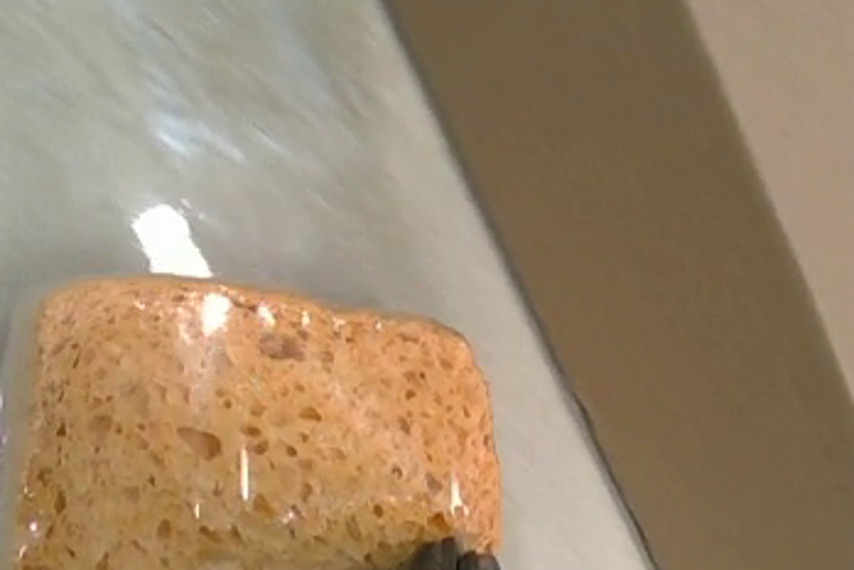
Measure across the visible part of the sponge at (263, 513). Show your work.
True size ≈ 6.8 cm
Opposite edges: (6, 513), (499, 513)
Size in the image = 499 - 6 = 493 px
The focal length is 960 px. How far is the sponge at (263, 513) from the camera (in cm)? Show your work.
Distance = focal length · true size / size in the image = 960 · 6.8 / 493 = 13.2 cm
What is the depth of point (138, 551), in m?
0.123
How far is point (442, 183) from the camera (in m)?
0.175
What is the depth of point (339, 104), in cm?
16.6
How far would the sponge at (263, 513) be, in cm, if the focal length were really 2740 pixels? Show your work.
Distance = focal length · true size / size in the image = 2740 · 6.8 / 493 = 37.8 cm
